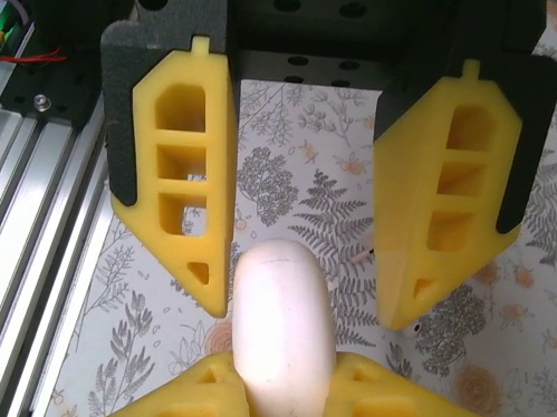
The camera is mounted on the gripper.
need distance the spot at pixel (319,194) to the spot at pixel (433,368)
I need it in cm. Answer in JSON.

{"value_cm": 17}

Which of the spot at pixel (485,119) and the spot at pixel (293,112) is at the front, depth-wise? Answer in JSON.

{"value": "spot at pixel (485,119)"}

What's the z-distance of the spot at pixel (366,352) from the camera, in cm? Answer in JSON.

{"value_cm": 34}

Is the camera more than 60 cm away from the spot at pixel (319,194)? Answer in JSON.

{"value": false}

